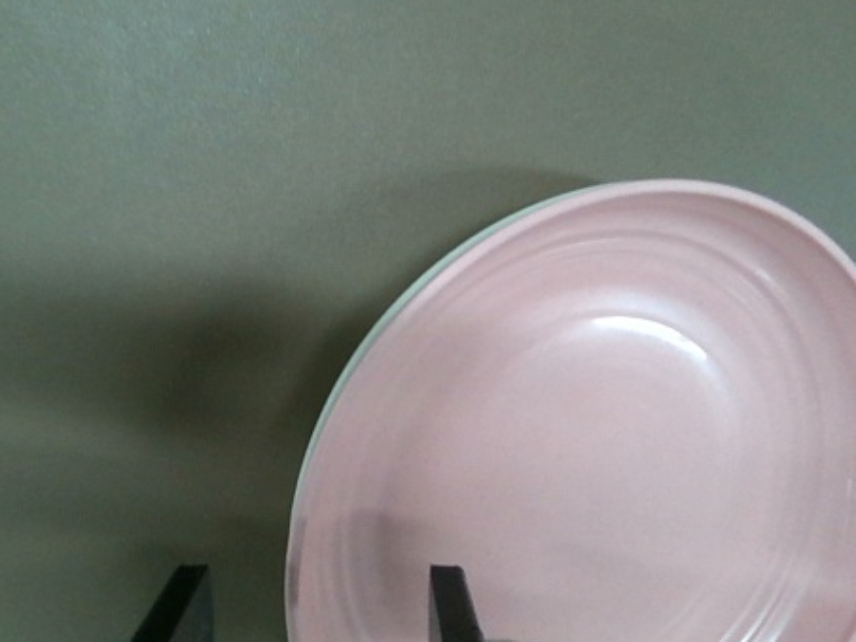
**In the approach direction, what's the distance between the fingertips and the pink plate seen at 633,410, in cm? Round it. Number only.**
6

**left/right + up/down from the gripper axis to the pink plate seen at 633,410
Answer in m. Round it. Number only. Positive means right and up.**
(0.09, 0.03)

